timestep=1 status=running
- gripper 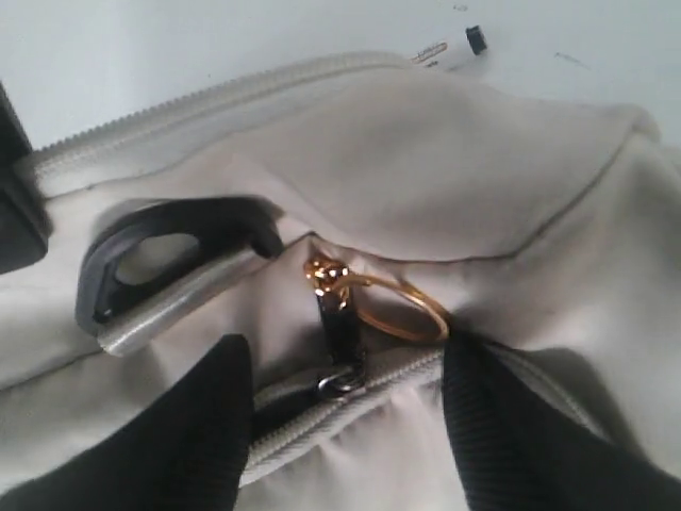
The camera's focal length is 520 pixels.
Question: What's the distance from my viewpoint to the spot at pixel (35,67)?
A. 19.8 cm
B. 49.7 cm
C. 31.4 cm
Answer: B.

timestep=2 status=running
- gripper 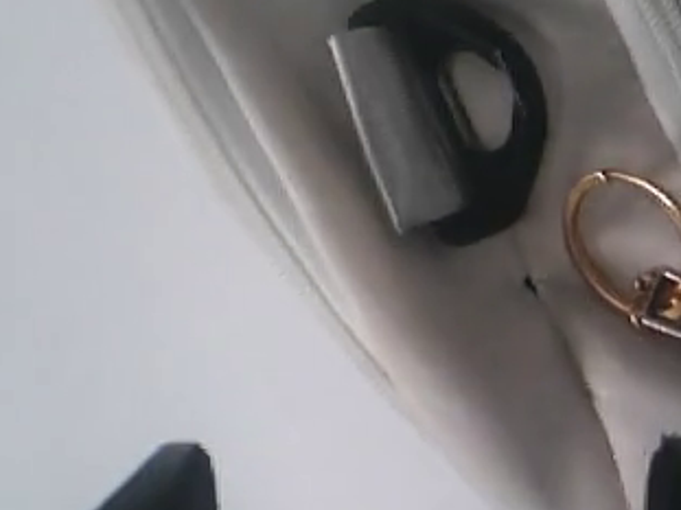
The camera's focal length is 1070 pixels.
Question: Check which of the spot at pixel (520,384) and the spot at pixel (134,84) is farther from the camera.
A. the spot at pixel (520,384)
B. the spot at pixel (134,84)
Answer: B.

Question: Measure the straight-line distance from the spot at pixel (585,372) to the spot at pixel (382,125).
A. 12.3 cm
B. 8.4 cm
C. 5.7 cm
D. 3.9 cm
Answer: C.

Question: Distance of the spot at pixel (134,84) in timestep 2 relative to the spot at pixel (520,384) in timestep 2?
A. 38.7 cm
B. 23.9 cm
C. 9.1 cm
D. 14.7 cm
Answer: B.

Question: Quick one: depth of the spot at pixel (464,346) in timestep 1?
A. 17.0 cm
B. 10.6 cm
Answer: B.

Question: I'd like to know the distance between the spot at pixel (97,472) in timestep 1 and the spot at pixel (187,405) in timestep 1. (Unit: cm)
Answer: 1.9 cm

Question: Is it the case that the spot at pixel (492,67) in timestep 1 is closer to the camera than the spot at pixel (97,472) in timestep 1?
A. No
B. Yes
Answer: A.

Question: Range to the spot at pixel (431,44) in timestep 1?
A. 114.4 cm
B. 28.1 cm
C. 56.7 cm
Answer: B.

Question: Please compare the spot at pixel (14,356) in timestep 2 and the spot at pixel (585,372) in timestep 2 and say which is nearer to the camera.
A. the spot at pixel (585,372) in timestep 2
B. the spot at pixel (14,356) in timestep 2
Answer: A.

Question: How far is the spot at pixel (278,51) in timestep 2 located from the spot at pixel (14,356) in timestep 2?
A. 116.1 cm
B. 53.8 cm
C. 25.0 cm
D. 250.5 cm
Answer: C.

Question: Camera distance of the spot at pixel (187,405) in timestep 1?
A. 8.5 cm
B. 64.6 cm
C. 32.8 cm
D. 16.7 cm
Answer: A.

